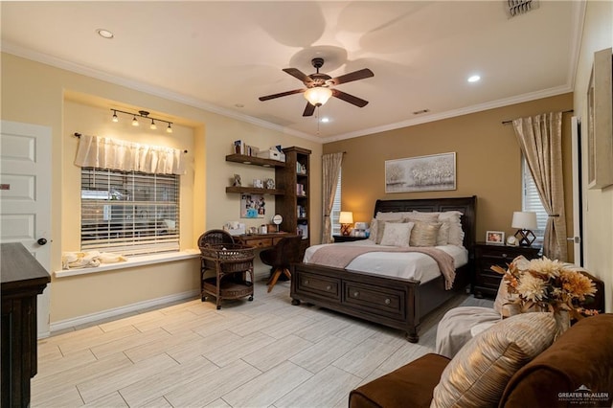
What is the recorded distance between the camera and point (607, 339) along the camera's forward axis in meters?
0.81

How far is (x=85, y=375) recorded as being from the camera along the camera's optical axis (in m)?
2.21

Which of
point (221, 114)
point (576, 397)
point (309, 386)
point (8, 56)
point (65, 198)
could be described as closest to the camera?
point (576, 397)

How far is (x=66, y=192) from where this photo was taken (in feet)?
11.0

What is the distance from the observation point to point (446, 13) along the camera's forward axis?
233 cm

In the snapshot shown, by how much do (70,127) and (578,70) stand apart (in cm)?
581

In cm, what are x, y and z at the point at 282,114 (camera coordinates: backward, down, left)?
(-481, -154, 42)

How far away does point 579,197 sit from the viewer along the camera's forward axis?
2723 millimetres

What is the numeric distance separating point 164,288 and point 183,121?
2.47m

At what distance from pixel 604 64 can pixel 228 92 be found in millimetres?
3729

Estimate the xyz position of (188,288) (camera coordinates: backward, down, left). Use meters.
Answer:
(-4.18, 1.27, 1.77)

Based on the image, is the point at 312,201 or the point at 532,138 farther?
the point at 312,201

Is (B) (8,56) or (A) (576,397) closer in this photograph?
(A) (576,397)

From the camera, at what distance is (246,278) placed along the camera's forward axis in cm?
454

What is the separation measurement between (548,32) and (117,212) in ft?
17.2

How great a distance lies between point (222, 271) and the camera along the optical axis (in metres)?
3.74

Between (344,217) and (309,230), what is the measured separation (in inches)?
29.5

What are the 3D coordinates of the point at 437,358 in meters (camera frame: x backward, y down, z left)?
(-1.59, 0.88, -0.75)

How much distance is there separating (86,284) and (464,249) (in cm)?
498

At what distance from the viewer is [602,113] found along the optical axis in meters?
1.28

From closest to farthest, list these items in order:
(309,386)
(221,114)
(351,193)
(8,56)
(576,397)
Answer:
(576,397), (309,386), (8,56), (221,114), (351,193)

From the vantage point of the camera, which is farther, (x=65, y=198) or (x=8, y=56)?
(x=65, y=198)

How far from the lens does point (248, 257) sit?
3885mm
